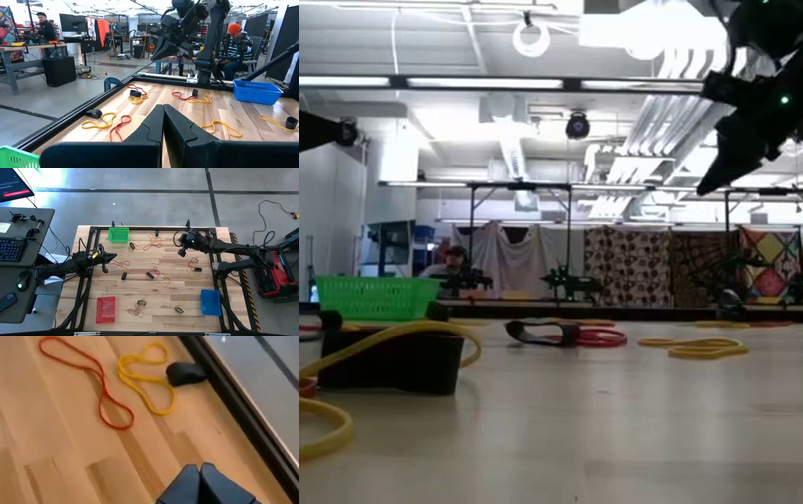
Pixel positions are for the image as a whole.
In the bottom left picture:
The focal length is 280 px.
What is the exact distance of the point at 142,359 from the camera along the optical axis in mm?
351

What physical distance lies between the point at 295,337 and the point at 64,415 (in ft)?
6.994

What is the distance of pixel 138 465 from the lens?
282 millimetres

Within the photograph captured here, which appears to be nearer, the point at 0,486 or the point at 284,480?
the point at 0,486

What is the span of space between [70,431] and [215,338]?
64.60 inches

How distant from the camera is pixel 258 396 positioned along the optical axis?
1592mm

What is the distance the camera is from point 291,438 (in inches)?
59.03

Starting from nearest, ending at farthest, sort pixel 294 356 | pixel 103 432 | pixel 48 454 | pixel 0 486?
1. pixel 0 486
2. pixel 48 454
3. pixel 103 432
4. pixel 294 356

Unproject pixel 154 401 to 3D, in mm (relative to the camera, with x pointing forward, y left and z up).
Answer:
(326, -7, 21)

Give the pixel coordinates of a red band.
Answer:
(100, 378)

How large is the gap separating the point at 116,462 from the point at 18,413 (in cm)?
10.5

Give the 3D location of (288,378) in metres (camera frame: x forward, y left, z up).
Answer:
(1.734, -0.885, 0.262)

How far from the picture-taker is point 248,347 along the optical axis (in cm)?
179.0

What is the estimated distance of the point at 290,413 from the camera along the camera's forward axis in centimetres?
158.7

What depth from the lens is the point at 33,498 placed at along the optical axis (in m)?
0.247

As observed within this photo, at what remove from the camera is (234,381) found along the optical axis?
0.347 m

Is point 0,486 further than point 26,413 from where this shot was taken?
No

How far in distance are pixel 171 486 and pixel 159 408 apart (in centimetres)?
24.3

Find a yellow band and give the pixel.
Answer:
(147,379)
